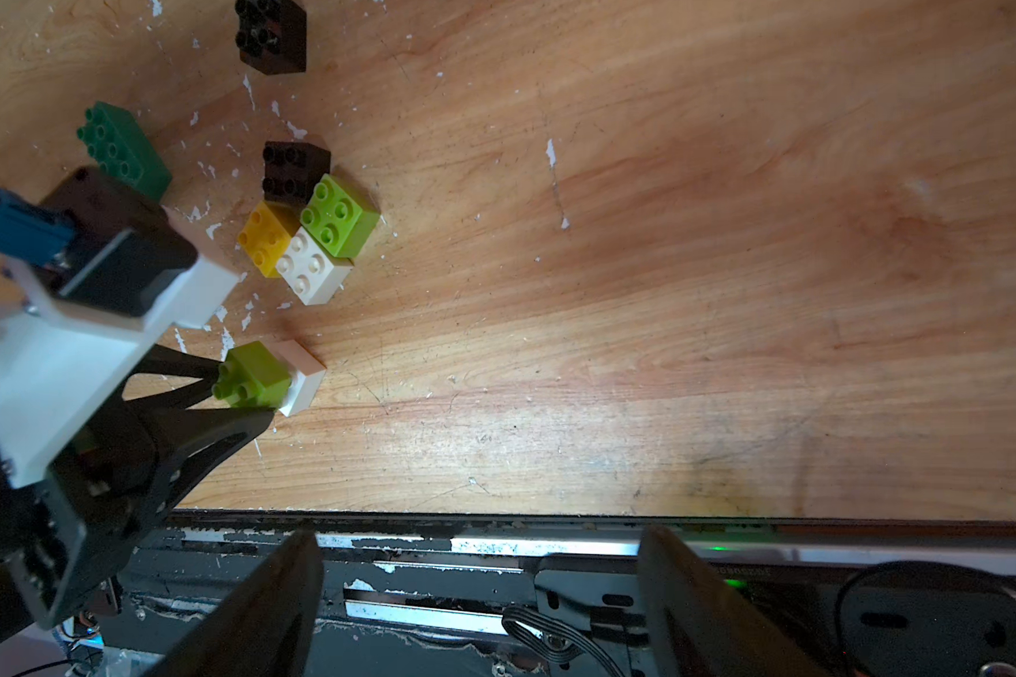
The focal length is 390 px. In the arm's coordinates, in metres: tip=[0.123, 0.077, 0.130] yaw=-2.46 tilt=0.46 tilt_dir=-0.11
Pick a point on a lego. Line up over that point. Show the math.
Lego: pixel (112, 134)
Where the gripper would land: (555, 397)
Error right in the image: about -0.302 m
Error up in the image: about 0.146 m
Image right, in the arm's axes = (cos(yaw), sin(yaw)) = (cos(-2.46), sin(-2.46)) = (-0.777, -0.630)
Image up, in the arm's axes = (-sin(yaw), cos(yaw)) = (0.630, -0.777)
Move = error right * image right + error up * image up = -0.302 * (-0.777, -0.630) + 0.146 * (0.630, -0.777) = (0.327, 0.077) m
Target = tip + move = (0.123, 0.077) + (0.327, 0.077) = (0.450, 0.154) m
Length of the move = sqrt(0.327^2 + 0.077^2) = 0.336 m
Lined up before moving (within 0.02 m)? 0.336 >= 0.02, so no
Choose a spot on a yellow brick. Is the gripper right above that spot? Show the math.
Yellow brick: pixel (269, 230)
Where the gripper would land: (555, 397)
Error right in the image: about -0.171 m
Error up in the image: about 0.083 m
Image right, in the arm's axes = (cos(yaw), sin(yaw)) = (cos(-2.46), sin(-2.46)) = (-0.777, -0.630)
Image up, in the arm's axes = (-sin(yaw), cos(yaw)) = (0.630, -0.777)
Move = error right * image right + error up * image up = -0.171 * (-0.777, -0.630) + 0.083 * (0.630, -0.777) = (0.185, 0.043) m
Target = tip + move = (0.123, 0.077) + (0.185, 0.043) = (0.308, 0.120) m
Length of the move = sqrt(0.185^2 + 0.043^2) = 0.190 m
Lined up (within 0.02 m)? 0.190 >= 0.02, so no
